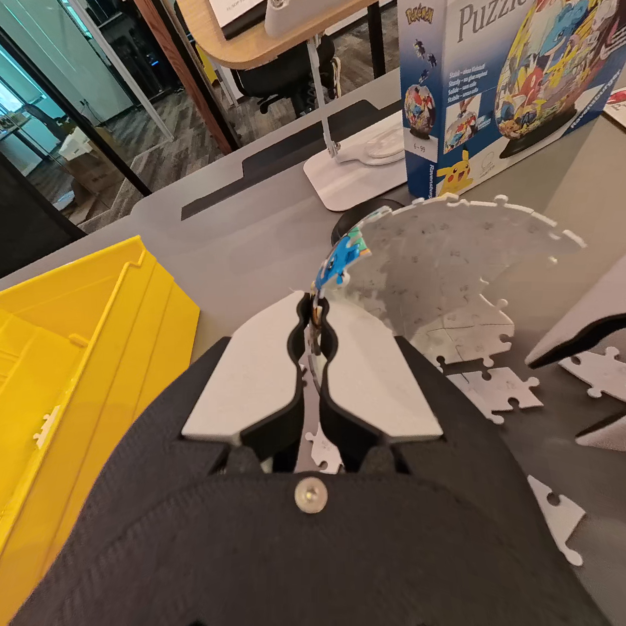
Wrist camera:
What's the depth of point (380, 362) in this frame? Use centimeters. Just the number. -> 8.3
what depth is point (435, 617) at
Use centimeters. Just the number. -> 3.7
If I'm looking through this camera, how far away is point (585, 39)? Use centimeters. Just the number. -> 20.6
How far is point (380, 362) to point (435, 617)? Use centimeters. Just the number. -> 5.4
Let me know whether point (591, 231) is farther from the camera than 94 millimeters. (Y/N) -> Y.
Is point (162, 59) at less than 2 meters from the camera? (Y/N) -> N.
